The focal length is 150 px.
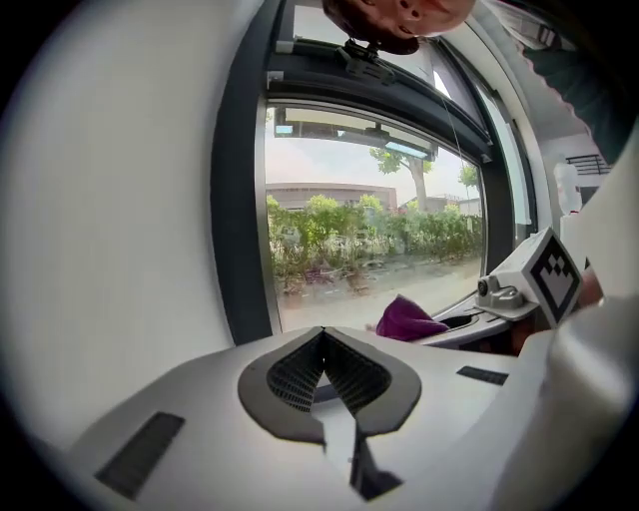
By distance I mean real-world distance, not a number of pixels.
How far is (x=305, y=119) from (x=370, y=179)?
20.1cm

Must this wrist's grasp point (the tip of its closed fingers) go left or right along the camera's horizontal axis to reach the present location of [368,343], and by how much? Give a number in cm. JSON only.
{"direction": "right", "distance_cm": 1.9}

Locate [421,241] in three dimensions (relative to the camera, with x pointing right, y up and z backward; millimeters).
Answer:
(291, 39, -385)

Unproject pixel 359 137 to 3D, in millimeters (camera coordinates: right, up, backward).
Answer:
(94, 280, -300)

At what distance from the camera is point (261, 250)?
0.14 m

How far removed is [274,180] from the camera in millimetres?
263

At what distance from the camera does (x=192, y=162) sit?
0.09 meters

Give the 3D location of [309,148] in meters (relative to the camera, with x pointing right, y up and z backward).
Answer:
(-0.024, 0.221, -0.275)

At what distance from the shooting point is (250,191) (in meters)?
0.12

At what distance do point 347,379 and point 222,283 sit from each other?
0.420 ft

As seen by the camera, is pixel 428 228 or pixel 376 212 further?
pixel 428 228

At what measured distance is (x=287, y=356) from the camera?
0.07 m

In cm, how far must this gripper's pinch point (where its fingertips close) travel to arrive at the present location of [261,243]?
9.6

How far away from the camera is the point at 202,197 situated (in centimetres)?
10.9

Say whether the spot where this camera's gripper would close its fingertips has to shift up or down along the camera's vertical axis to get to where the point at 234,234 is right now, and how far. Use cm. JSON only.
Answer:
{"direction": "up", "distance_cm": 7.2}

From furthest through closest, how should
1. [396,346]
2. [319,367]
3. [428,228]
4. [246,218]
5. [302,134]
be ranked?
[428,228] > [302,134] > [246,218] > [319,367] > [396,346]

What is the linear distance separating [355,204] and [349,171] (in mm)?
76

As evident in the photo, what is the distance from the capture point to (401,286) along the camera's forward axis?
381 mm

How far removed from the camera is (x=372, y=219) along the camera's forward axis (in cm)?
34.0

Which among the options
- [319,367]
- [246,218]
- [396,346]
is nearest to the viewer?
[396,346]

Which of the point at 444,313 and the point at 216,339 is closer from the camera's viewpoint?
the point at 216,339

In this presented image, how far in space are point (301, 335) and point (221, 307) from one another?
9.1 centimetres

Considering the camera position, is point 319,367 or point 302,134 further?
point 302,134

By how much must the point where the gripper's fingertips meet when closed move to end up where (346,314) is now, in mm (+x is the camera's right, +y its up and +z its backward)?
(57, -95, -240)

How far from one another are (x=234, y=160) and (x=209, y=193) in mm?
39

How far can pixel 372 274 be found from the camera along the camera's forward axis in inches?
14.04
